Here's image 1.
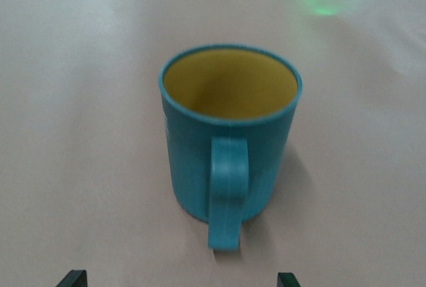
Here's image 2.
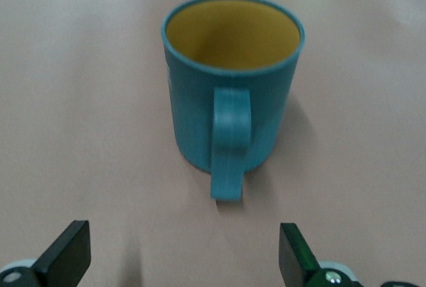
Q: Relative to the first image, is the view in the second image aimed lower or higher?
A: lower
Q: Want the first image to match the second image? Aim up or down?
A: down
